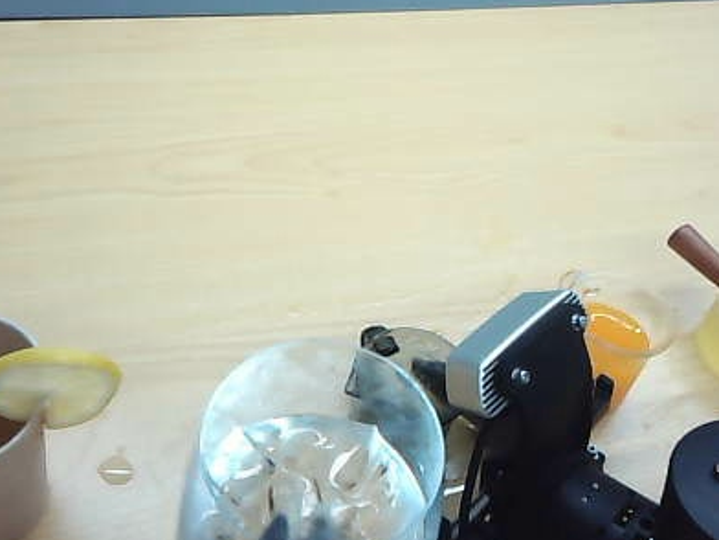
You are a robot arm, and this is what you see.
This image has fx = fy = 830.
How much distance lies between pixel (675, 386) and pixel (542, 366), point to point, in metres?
0.209 metres
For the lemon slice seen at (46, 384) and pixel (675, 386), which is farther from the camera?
Pixel (675, 386)
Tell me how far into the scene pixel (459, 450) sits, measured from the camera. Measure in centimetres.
39.2 centimetres
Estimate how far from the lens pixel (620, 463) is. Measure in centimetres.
46.6 centimetres
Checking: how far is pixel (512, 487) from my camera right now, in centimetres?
36.7 centimetres
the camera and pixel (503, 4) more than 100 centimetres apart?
Yes
